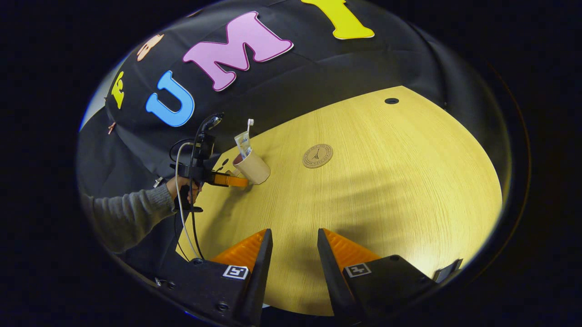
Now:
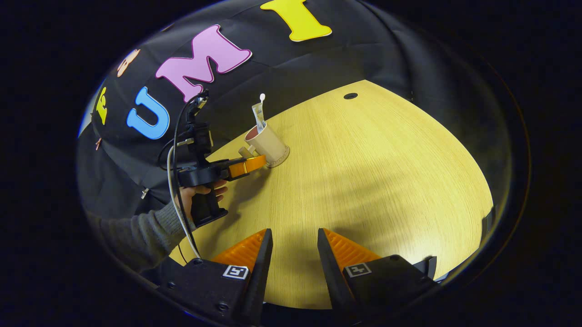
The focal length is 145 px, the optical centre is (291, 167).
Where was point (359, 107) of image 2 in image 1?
[401, 113]
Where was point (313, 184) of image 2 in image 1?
[363, 189]
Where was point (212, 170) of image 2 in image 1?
moved
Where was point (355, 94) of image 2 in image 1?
[396, 100]
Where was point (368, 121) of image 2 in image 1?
[413, 129]
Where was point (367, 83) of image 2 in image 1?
[405, 89]
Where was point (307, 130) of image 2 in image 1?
[350, 130]
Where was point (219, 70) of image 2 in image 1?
[256, 58]
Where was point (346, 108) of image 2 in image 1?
[389, 113]
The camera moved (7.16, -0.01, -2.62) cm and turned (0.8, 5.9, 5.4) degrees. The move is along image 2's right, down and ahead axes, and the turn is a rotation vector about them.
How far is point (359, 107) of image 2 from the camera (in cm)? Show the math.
In image 1: (401, 113)
Lens distortion: too large to triangulate
Estimated depth ≈ 37.5 cm
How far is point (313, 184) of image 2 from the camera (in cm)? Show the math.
In image 1: (363, 189)
Lens distortion: too large to triangulate
Estimated depth ≈ 29.1 cm
